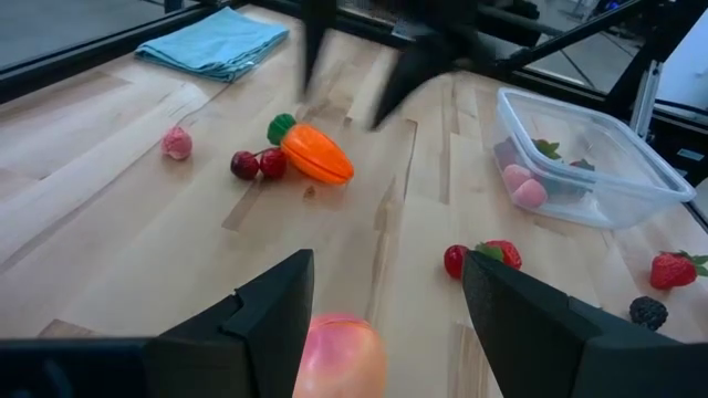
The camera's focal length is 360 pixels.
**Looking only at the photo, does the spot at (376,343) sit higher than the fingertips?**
no

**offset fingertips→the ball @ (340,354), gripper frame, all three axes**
19 mm left, then 82 mm down, then 51 mm forward

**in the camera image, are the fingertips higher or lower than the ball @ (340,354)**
higher

